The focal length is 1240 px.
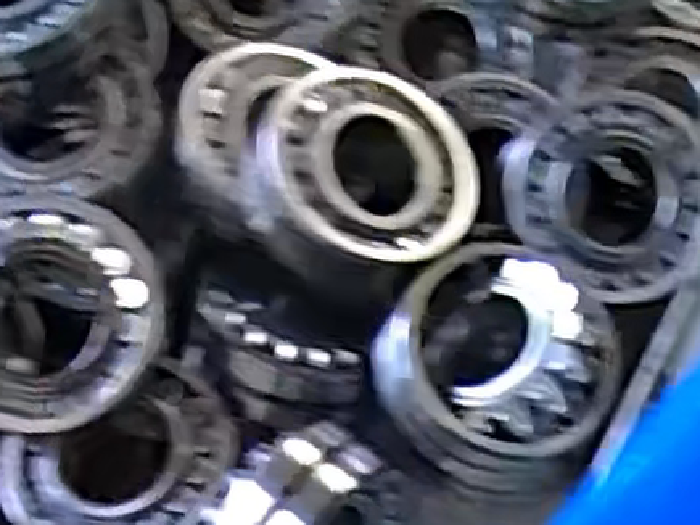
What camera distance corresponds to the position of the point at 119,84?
0.66 meters

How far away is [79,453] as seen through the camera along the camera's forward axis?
62.4 centimetres

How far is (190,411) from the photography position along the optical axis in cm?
61.1

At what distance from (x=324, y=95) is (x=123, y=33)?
138 mm

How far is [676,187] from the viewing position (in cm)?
66.8

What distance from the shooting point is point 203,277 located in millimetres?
662

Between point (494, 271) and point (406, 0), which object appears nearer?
point (494, 271)

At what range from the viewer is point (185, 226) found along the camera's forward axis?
0.67 metres

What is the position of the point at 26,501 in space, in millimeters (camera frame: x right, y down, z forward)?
(-157, 116, 600)

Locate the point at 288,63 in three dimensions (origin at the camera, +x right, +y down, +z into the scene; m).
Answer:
(-0.034, -0.110, 0.694)

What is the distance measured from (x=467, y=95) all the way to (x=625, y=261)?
0.426 feet

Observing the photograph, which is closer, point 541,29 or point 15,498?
point 15,498

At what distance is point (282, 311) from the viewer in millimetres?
667

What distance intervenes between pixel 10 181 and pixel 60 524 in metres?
0.17

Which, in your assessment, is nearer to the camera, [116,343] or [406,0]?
[116,343]

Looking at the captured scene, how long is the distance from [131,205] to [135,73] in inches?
2.75

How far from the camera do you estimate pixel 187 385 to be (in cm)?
64.2

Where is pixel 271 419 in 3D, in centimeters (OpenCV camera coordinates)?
(-4.1, 8.2, 64.7)

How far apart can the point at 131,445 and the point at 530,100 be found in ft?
0.96

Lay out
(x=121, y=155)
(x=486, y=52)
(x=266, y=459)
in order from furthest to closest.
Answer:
(x=486, y=52), (x=121, y=155), (x=266, y=459)

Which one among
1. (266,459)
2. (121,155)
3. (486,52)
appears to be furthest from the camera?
(486,52)

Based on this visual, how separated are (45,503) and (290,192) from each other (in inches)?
7.54

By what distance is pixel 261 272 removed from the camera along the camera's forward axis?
675mm
